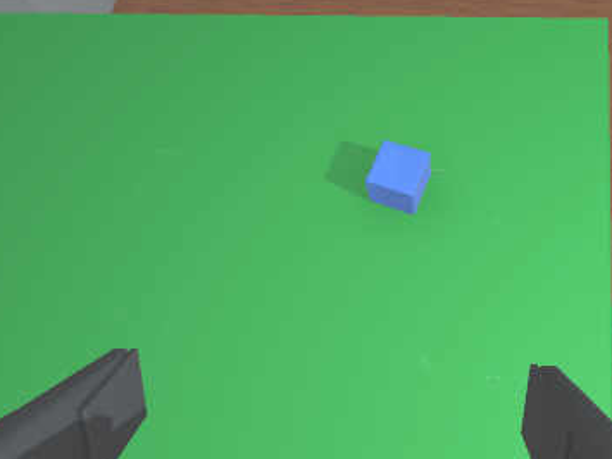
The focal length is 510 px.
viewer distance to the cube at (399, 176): 14.2 inches.
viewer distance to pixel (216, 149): 17.7 inches.
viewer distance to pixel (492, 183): 14.9 inches.
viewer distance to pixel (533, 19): 16.8 inches.
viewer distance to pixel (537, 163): 14.8 inches.
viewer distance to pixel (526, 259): 13.8 inches.
